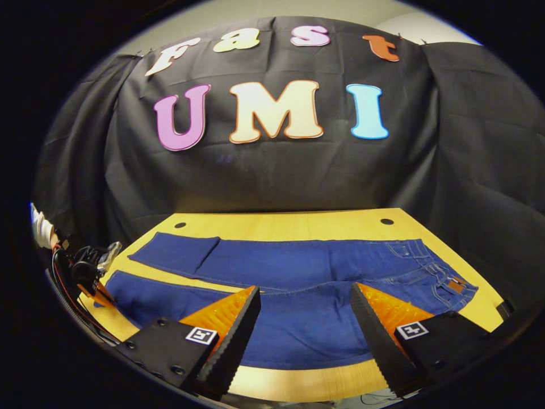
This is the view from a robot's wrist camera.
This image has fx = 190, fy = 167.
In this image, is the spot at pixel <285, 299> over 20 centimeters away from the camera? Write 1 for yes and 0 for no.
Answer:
1
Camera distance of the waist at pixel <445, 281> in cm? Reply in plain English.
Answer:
From the viewpoint of this photo, the waist at pixel <445, 281> is 23.1 centimeters away.
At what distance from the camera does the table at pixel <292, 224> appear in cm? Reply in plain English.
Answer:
The depth of the table at pixel <292, 224> is 63.3 centimeters.
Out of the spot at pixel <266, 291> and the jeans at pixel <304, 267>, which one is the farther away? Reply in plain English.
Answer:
Given the spot at pixel <266, 291> and the jeans at pixel <304, 267>, the farther one from the lens is the jeans at pixel <304, 267>.
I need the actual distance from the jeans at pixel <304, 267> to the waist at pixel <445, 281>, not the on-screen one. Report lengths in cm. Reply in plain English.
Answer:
The actual distance between the jeans at pixel <304, 267> and the waist at pixel <445, 281> is close to 35.6 centimeters.
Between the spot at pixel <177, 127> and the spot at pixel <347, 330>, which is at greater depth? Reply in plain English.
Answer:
For the spot at pixel <177, 127> versus the spot at pixel <347, 330>, the deeper object is the spot at pixel <177, 127>.
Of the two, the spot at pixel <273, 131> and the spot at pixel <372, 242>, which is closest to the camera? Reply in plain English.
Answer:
Weighing the spot at pixel <273, 131> against the spot at pixel <372, 242> for camera distance, the nearer is the spot at pixel <372, 242>.
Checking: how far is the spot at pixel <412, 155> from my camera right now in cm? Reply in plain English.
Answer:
The scene depth at the spot at pixel <412, 155> is 57.1 centimeters.
